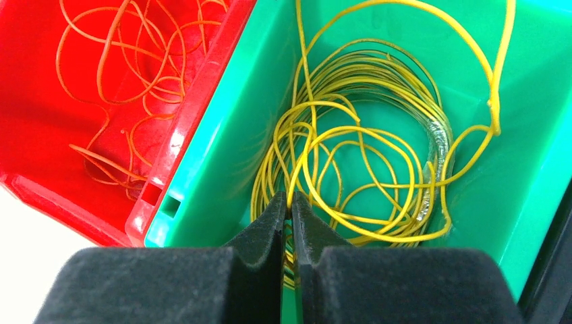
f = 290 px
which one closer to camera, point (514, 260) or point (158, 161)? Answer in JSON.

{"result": "point (514, 260)"}

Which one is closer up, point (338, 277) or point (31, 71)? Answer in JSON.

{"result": "point (338, 277)"}

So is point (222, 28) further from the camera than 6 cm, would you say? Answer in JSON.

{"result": true}

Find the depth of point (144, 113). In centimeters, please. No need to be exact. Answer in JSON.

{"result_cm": 20}

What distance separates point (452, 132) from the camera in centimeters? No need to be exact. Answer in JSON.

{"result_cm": 16}

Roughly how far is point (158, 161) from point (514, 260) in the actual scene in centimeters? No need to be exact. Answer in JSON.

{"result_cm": 13}

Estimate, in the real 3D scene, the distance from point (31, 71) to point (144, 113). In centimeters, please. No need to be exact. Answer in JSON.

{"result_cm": 6}

